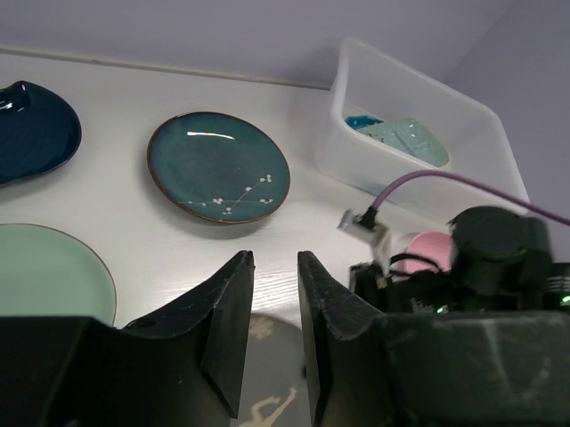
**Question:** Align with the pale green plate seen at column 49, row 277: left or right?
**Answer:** left

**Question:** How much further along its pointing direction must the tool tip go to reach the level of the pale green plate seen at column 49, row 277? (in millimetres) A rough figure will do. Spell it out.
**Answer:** one hundred one millimetres

